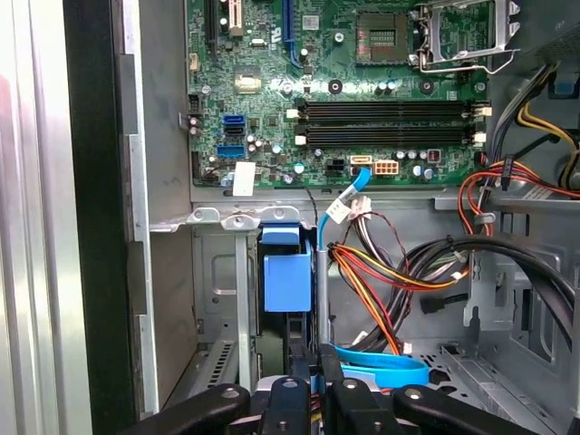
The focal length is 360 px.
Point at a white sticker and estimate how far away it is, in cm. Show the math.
Position in the image: (245, 174)
Endpoints: (242, 196), (245, 162)
Span in pixels = sqrt((245 - 242)**2 + (196 - 162)**2) = 34 px
Physical span ~ 2.3 cm
Distance from the camera = focal length * physical span / span in pixels = 360 * 2.3 / 34 = 24.4 cm
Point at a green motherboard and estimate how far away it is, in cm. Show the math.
Position in the image: (309, 90)
Endpoints: (188, 93), (486, 93)
Span in pixels = 486 - 188 = 298 px
Physical span ~ 24.3 cm
Distance from the camera = focal length * physical span / span in pixels = 360 * 24.3 / 298 = 29.4 cm
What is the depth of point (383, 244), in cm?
31.3
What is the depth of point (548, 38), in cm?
23.5
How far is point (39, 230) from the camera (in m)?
0.319
